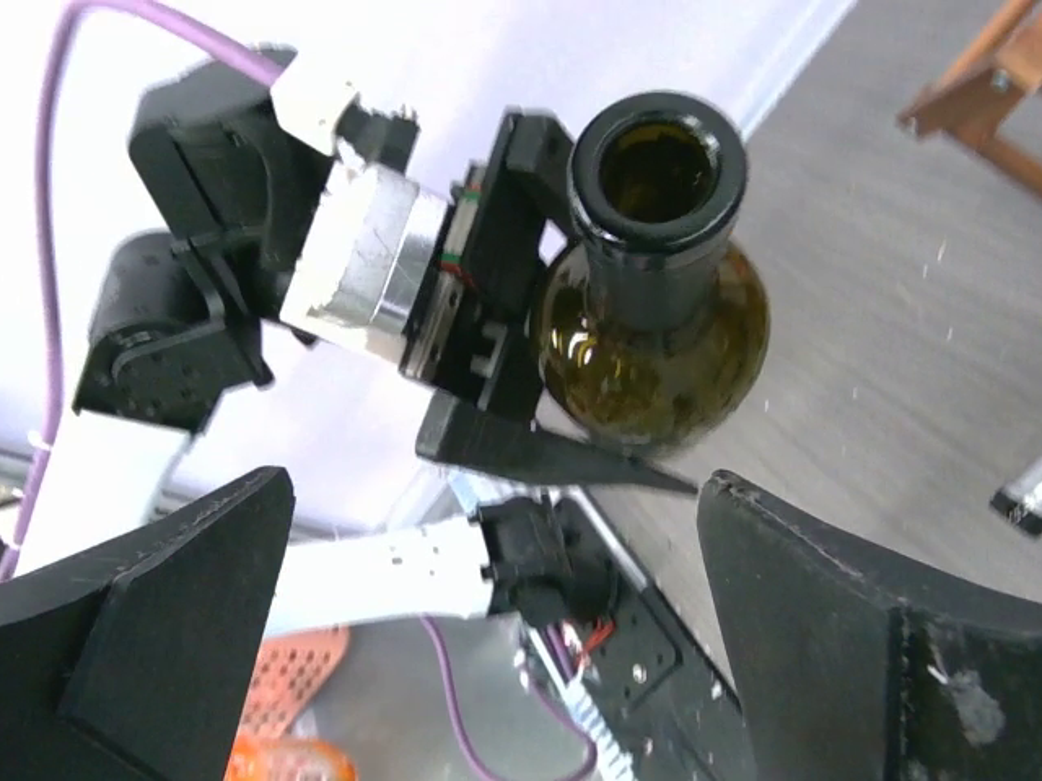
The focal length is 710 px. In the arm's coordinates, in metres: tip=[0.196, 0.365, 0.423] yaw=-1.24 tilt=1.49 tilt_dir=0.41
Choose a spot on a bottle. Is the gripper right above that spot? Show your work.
Bottle: at (652, 309)
Going straight down, the gripper lands at: (1001, 711)
Error right in the picture ≈ 0.036 m (measured parallel to the ground, though from here the point appears left of the landing spot)
Error up in the picture ≈ 0.035 m
Picture right, in the arm's axes = (cos(yaw), sin(yaw)) = (cos(-1.24), sin(-1.24)) = (0.325, -0.946)
Picture up, in the arm's axes = (-sin(yaw), cos(yaw)) = (0.946, 0.325)
Move = error right * picture right + error up * picture up = 0.036 * (0.325, -0.946) + 0.035 * (0.946, 0.325) = (0.045, -0.023) m
New position = tip + move = (0.196, 0.365) + (0.045, -0.023) = (0.241, 0.342) m
Distance to move = sqrt(0.045^2 + (-0.023)^2) = 0.051 m
Lined up (within 0.02 m)? 0.051 >= 0.02, so no
